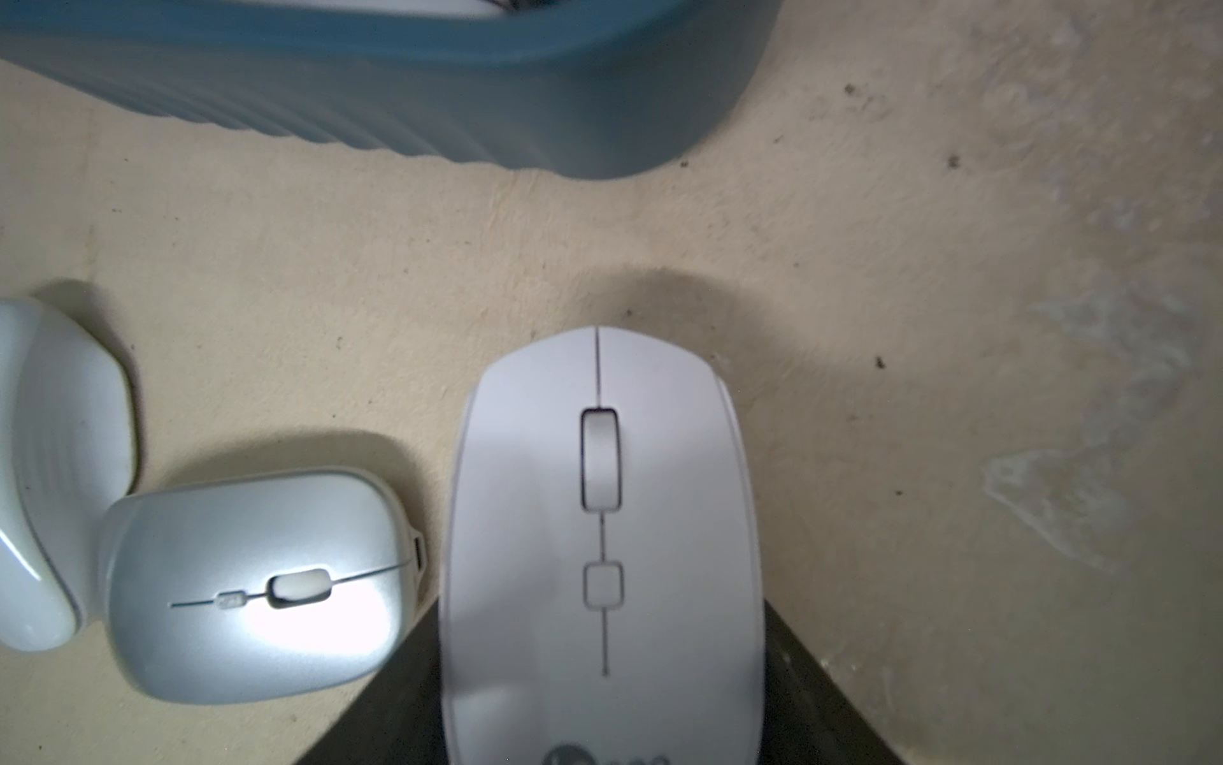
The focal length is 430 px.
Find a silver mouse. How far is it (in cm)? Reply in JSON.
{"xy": [258, 582], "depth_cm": 11.6}
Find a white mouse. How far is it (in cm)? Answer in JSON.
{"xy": [602, 503], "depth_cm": 7.0}
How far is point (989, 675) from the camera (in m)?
0.102
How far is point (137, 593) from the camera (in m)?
0.122
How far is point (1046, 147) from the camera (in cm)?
10.0
